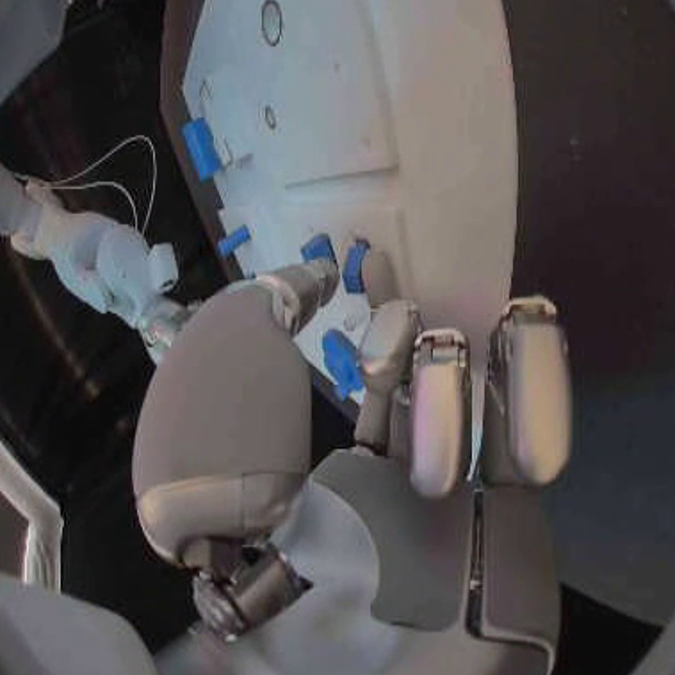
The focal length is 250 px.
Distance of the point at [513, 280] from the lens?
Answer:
0.082 m
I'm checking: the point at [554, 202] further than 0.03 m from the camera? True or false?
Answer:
true
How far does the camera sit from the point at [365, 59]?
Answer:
0.070 m
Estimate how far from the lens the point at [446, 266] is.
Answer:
0.104 m
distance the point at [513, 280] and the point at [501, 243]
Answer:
0.014 m
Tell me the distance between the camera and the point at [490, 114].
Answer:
0.056 m
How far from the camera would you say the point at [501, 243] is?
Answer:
0.078 m
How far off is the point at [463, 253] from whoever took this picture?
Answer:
0.093 m
